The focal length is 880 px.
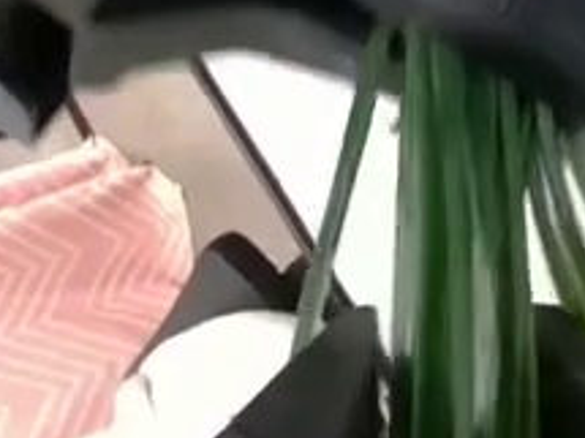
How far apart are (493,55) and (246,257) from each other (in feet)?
2.796

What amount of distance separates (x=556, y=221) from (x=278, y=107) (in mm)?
391

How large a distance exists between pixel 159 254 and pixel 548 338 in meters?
2.155

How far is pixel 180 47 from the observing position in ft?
0.363

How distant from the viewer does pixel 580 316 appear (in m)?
0.097

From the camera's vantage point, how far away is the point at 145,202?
2.248 meters

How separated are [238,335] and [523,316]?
0.776 metres

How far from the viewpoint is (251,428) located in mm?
73

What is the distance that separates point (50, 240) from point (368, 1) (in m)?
2.133

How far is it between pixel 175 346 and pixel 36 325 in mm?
1214

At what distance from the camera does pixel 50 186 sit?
2.248 m

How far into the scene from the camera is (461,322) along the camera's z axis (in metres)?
0.090

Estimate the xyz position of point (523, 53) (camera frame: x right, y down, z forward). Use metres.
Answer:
(0.025, -0.018, 0.093)

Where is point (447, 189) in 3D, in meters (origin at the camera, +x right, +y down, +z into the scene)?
(0.017, -0.003, 0.093)

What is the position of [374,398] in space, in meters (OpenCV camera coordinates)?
(0.008, 0.017, 0.085)

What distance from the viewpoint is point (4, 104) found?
16.1 cm

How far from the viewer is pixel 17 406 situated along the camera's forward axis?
76.65 inches

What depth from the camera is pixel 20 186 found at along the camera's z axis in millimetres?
2252
